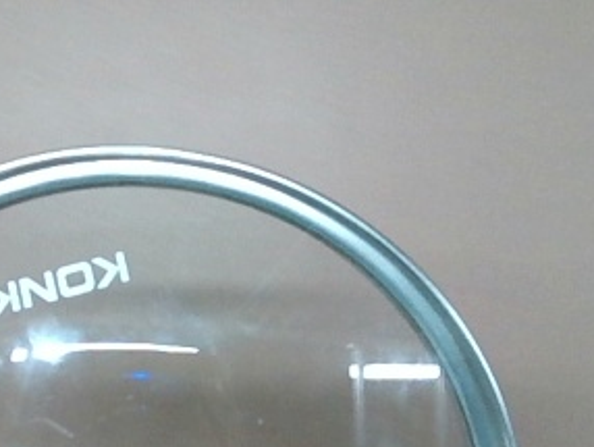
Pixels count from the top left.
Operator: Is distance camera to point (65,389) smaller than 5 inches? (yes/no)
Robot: No
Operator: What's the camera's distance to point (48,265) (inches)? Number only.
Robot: 6.8
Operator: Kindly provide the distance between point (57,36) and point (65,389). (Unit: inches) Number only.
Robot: 9.2
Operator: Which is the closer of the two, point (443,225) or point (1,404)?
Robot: point (1,404)
